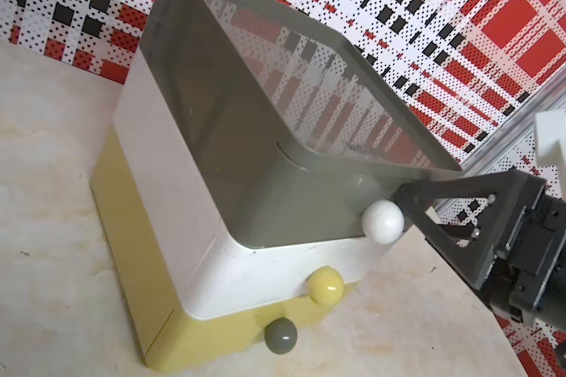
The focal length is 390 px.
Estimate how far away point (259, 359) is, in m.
0.37
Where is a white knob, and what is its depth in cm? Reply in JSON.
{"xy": [382, 220], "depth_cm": 25.9}
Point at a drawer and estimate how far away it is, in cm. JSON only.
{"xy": [210, 144], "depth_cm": 23.7}
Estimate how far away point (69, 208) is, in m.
0.35
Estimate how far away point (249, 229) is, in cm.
21.8
